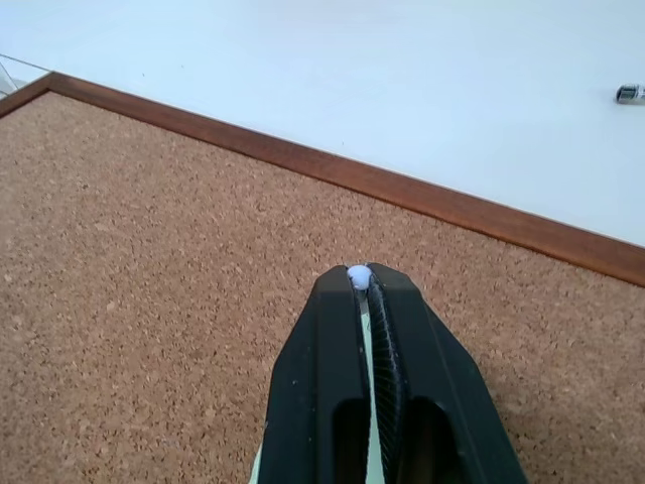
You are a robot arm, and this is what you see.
greater camera distance (the spot at pixel (113,211), the white pushpin at (358,274)) = The spot at pixel (113,211).
the spot at pixel (178,178) distance to camera = 194 mm.
point-to-point distance the spot at pixel (178,178)–the white pushpin at (358,274) = 133 mm.
more distant of the spot at pixel (557,249) / the spot at pixel (252,444) = The spot at pixel (557,249).
the spot at pixel (340,246) z-depth = 158 mm.
the spot at pixel (352,321) camera distance = 72 mm.
lens-to-spot at pixel (173,128) distance = 220 mm.
range the spot at pixel (352,321) to the spot at pixel (252,444) = 66 mm.
